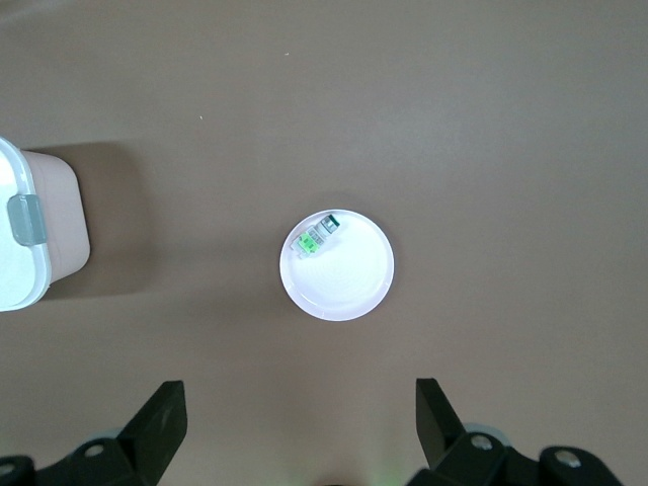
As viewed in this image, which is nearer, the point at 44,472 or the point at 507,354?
the point at 44,472

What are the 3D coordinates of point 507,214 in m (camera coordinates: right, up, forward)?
(0.291, 0.049, 0.625)

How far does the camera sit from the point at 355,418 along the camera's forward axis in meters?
0.70

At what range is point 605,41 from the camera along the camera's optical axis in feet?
1.89

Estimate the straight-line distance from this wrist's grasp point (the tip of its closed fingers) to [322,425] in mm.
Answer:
600

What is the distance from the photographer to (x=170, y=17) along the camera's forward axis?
600mm

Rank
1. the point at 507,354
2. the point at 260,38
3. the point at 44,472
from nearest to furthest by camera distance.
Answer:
the point at 44,472 → the point at 260,38 → the point at 507,354

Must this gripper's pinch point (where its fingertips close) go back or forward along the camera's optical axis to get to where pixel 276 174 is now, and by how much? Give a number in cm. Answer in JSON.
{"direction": "forward", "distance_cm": 46.9}

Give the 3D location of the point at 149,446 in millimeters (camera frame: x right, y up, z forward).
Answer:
(-54, -62, 119)

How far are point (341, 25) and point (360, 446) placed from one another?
0.71 metres

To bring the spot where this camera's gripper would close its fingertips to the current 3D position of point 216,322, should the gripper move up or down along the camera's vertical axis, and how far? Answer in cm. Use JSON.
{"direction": "down", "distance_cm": 7.5}

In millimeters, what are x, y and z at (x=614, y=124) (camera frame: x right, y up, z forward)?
(442, 185, 595)

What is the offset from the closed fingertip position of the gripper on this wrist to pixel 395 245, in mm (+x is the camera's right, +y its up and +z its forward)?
(124, 58, 478)

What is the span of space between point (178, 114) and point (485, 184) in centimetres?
50.1

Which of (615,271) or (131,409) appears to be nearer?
(615,271)

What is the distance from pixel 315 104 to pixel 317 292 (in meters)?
0.30

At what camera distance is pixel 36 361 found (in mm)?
708

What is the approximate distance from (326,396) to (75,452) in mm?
629

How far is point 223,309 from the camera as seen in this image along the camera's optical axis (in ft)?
2.21

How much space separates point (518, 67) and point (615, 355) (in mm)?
502

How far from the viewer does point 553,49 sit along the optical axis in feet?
1.91

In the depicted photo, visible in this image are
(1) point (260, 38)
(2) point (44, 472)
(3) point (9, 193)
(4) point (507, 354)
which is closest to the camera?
(2) point (44, 472)

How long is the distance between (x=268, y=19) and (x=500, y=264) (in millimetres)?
532

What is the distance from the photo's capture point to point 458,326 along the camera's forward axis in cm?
66.0

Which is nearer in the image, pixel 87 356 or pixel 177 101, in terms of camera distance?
pixel 177 101

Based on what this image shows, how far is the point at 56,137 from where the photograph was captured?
0.64 m

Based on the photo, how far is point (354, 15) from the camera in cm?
58.7
